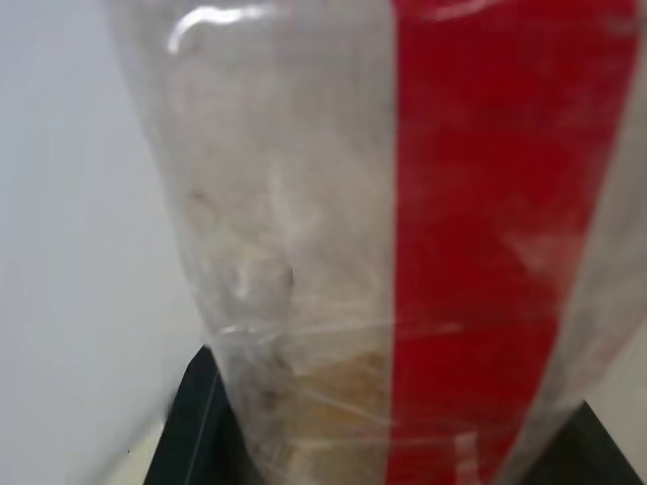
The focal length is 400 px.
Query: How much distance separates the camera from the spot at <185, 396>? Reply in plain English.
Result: Somewhere near 7 cm.
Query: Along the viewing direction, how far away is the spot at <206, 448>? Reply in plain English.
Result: The depth is 6 cm.
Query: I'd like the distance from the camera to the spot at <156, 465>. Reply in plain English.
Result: 6 cm from the camera.
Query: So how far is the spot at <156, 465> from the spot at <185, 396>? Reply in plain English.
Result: Around 1 cm, point to point.
